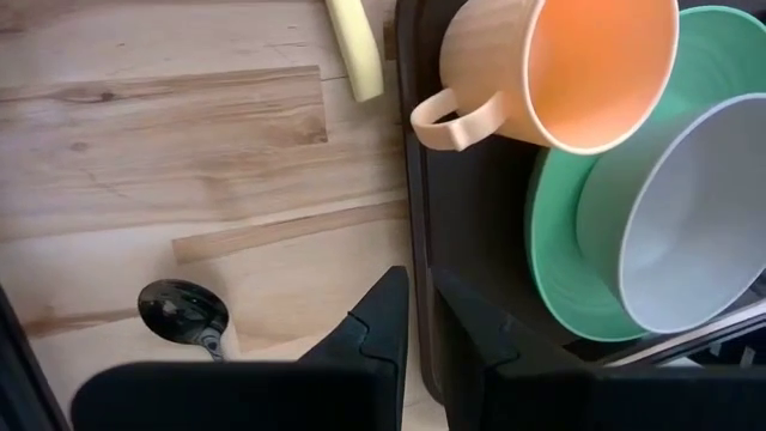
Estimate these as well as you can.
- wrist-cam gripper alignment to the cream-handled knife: Left: 27mm and up: 77mm.
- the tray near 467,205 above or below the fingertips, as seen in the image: Above.
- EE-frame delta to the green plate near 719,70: Right: 244mm, up: 63mm and forward: 219mm.
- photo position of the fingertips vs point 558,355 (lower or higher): Higher.
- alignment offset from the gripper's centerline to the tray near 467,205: Right: 48mm and down: 30mm.
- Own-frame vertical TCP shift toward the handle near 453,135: Up.
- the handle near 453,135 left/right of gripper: Right.
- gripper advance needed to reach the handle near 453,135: 77mm.
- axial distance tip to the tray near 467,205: 168mm.
